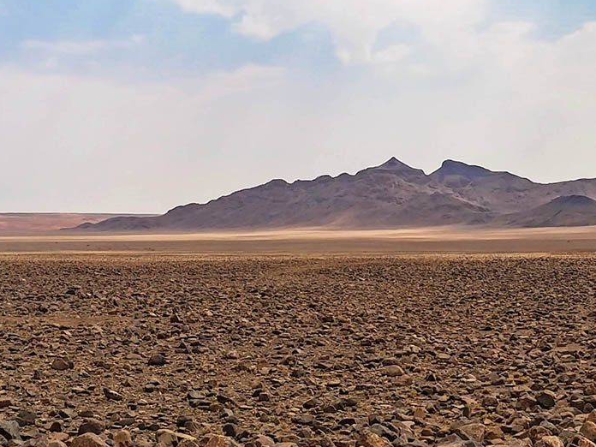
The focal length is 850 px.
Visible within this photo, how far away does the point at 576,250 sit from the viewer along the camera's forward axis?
4239 centimetres

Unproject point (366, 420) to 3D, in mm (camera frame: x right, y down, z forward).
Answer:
(540, 1561, 6712)

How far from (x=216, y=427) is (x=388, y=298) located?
30.9 feet

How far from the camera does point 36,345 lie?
990 cm

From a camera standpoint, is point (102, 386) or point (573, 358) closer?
point (102, 386)

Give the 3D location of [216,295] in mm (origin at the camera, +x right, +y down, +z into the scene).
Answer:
(-1568, 1372, 16134)

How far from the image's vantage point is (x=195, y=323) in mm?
12164

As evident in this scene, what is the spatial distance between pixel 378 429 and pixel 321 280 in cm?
1343

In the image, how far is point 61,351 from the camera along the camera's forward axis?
962cm

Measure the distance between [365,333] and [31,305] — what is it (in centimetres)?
583

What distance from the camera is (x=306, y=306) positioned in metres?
14.3

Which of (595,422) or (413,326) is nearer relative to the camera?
(595,422)

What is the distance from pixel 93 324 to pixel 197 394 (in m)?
4.82

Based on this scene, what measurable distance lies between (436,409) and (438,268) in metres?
16.5

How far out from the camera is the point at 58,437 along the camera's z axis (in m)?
5.97

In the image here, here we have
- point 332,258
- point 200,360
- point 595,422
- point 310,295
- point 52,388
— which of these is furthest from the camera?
point 332,258

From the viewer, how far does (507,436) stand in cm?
621

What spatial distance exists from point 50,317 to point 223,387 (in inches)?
211

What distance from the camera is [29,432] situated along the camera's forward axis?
610 centimetres

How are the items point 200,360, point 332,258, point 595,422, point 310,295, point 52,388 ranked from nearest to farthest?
point 595,422 < point 52,388 < point 200,360 < point 310,295 < point 332,258

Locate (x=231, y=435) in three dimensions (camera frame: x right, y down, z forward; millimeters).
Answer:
(-495, 1580, 6261)

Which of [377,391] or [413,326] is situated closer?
[377,391]

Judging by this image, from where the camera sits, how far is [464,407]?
7.24 metres
